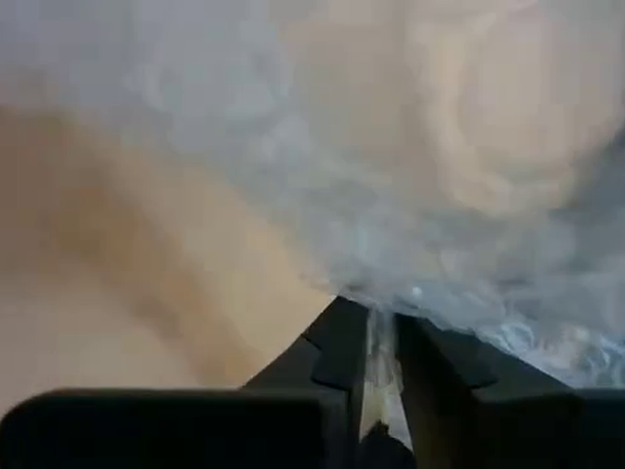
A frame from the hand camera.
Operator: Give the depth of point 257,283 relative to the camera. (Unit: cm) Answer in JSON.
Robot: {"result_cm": 16.1}
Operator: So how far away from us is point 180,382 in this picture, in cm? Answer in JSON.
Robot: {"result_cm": 15.0}
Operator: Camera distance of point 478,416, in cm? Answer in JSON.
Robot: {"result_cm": 5.2}
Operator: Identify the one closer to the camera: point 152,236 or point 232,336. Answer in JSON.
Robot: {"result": "point 152,236"}
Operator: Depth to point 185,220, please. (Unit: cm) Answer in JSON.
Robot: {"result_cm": 13.9}
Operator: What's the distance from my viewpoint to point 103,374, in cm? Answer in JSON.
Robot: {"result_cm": 13.3}
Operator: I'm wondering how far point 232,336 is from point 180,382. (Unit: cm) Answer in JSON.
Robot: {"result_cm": 2.3}
